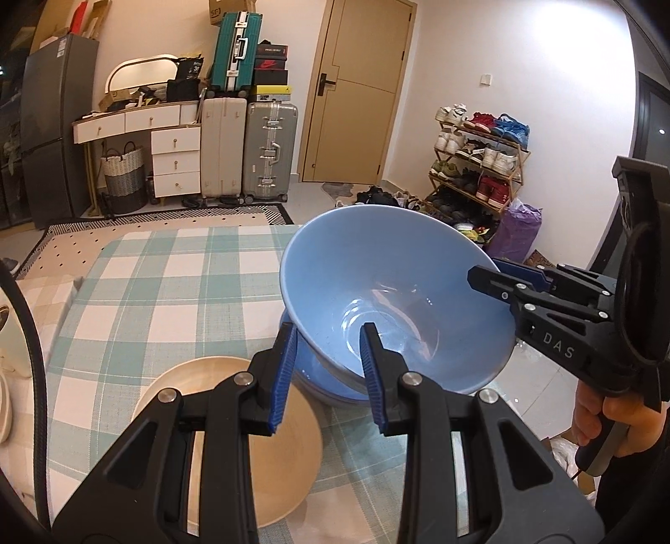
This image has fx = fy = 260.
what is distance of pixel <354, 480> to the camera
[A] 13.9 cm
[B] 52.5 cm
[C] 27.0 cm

C

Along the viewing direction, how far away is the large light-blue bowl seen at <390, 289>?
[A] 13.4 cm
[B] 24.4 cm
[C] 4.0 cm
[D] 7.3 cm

B

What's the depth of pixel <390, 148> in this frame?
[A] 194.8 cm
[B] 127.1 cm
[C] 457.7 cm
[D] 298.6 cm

D

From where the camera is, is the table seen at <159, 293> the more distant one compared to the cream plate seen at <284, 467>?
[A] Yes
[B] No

A

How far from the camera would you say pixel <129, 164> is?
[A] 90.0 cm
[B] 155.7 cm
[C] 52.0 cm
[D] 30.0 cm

B

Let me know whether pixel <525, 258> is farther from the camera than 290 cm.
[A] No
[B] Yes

A

